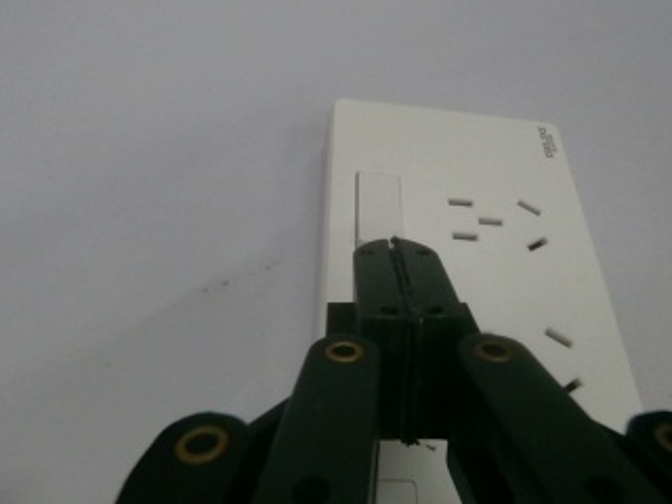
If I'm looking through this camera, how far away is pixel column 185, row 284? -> 145 millimetres
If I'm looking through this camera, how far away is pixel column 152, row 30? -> 204 millimetres
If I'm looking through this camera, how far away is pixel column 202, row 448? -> 58 millimetres
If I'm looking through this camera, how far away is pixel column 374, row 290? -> 86 millimetres
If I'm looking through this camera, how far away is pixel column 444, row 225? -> 138 millimetres
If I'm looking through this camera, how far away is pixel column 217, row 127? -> 179 millimetres
